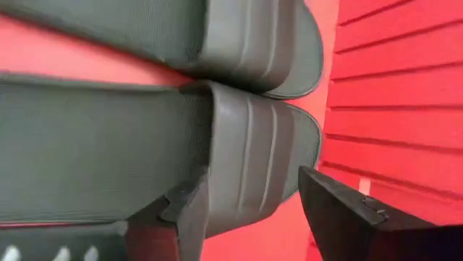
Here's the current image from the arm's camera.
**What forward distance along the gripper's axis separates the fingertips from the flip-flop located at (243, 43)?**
About 5.8 cm.

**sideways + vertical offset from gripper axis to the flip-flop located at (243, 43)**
Left by 0.4 cm, up by 5.8 cm.

